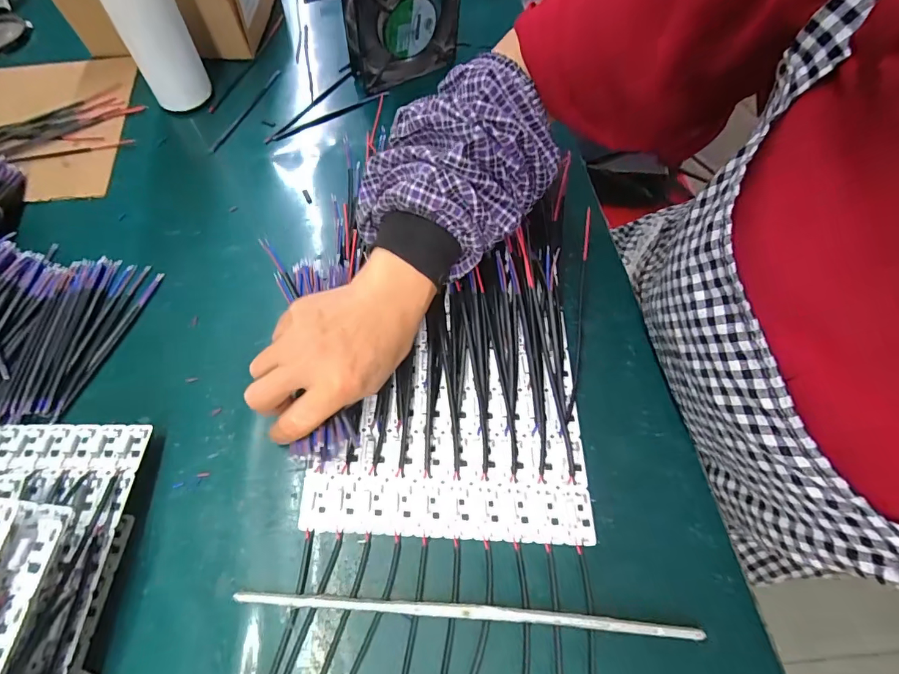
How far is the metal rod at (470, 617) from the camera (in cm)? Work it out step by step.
Opposite edges: (234, 594), (704, 632)
Actual span ≈ 28.9 cm
Span in pixels = √((704 − 234)² + (632 − 594)²) = 472 px
Focal length ≈ 440 px
Distance from the camera = focal length × actual span / span in pixels = 440 × 28.9 / 472 = 26.9 cm
